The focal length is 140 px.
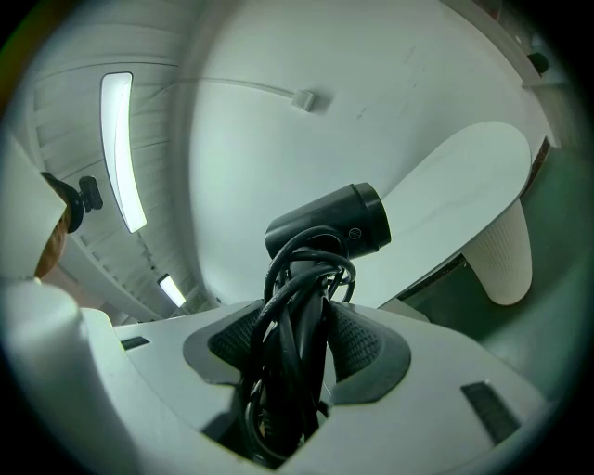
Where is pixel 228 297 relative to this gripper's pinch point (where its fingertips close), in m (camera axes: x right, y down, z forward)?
(-1.342, 1.203, 2.402)

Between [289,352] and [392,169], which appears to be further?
[392,169]

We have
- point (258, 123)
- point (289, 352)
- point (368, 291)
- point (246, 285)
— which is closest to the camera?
point (289, 352)

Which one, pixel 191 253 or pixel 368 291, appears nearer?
pixel 368 291

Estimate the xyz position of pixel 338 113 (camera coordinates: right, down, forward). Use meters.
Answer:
(0.195, -0.561, 0.513)

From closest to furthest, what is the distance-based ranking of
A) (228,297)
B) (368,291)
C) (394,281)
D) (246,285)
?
1. (394,281)
2. (368,291)
3. (246,285)
4. (228,297)

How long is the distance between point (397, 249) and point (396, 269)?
0.245 ft

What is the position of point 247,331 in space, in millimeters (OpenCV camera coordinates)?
(-34, 68, 83)

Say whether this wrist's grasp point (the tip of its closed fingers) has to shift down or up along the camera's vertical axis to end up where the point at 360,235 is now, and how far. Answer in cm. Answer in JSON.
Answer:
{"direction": "up", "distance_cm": 5.3}

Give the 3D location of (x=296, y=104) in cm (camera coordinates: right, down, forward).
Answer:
(0.2, -61.7, 51.9)

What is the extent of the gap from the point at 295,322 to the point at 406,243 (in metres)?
0.413

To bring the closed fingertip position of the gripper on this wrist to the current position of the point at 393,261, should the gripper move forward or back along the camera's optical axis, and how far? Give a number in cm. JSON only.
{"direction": "forward", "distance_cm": 26.0}

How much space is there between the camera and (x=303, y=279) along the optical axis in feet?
0.316

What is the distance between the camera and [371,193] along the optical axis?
0.121m

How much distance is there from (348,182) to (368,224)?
0.653 m

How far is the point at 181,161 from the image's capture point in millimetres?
1033

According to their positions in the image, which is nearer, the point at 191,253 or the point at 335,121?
the point at 335,121

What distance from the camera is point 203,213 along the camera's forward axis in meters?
1.308

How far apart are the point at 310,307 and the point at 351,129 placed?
2.424 ft

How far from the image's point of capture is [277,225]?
0.474ft

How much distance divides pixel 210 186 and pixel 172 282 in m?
1.817

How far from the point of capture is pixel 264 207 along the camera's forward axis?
0.971m

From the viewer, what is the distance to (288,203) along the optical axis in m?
0.883

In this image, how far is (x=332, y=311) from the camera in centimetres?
9.5

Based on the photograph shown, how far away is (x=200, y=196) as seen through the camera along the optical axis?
1185mm

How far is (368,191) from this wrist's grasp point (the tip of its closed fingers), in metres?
0.123

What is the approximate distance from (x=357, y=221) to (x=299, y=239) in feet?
0.185
